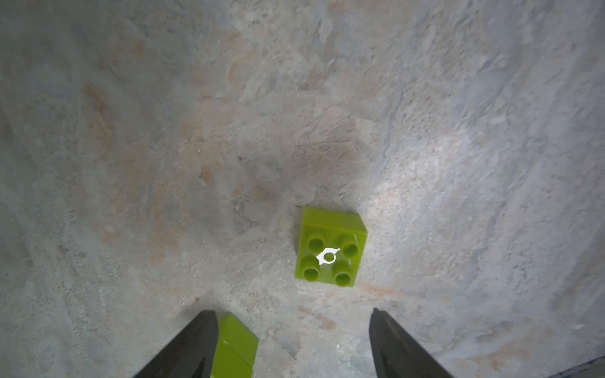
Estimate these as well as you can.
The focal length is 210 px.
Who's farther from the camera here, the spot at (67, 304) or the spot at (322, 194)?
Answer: the spot at (67, 304)
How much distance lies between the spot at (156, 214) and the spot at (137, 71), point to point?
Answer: 6.7 cm
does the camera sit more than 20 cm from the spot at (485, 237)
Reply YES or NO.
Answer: NO
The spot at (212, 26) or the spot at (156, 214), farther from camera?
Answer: the spot at (156, 214)
